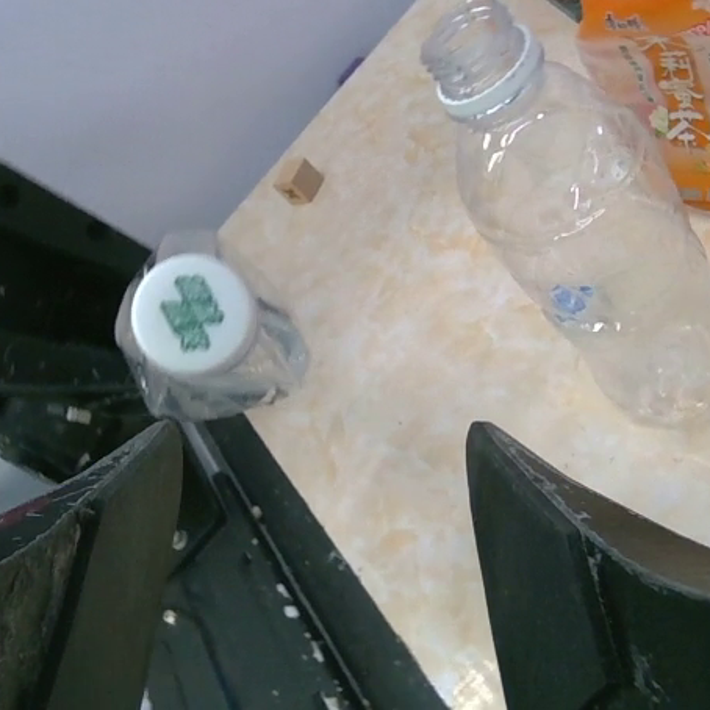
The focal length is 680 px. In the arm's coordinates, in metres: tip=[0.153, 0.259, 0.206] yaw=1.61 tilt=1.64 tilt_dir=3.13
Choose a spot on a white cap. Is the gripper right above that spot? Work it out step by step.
White cap: at (193, 304)
Spot straight below the gripper: (630, 682)
Error right in the picture ≈ -0.019 m
Error up in the picture ≈ 0.030 m
Picture right, in the arm's axes = (cos(yaw), sin(yaw)) = (cos(1.61), sin(1.61)) = (-0.039, 0.999)
Picture up, in the arm's axes = (-sin(yaw), cos(yaw)) = (-0.999, -0.039)
Move = error right × picture right + error up × picture up = -0.019 × (-0.039, 0.999) + 0.030 × (-0.999, -0.039) = (-0.029, -0.020) m
New position = tip + move = (0.153, 0.259) + (-0.029, -0.020) = (0.124, 0.239) m
Distance to move = √((-0.029)² + (-0.020)²) = 0.035 m
Lined up (within 0.02 m)? 0.035 ≥ 0.02, so no
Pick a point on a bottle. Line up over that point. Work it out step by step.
Bottle: at (565, 186)
Spot straight below the gripper: (630, 682)
Error right in the picture ≈ 0.062 m (measured in the arm's xy plane; from this camera angle, the point appears left of the landing spot)
Error up in the picture ≈ 0.087 m
Picture right, in the arm's axes = (cos(yaw), sin(yaw)) = (cos(1.61), sin(1.61)) = (-0.039, 0.999)
Picture up, in the arm's axes = (-sin(yaw), cos(yaw)) = (-0.999, -0.039)
Move = error right × picture right + error up × picture up = 0.062 × (-0.039, 0.999) + 0.087 × (-0.999, -0.039) = (-0.089, 0.059) m
New position = tip + move = (0.153, 0.259) + (-0.089, 0.059) = (0.064, 0.318) m
Distance to move = √((-0.089)² + 0.059²) = 0.107 m
Lined up before the move (within 0.02 m)? 0.107 ≥ 0.02, so no
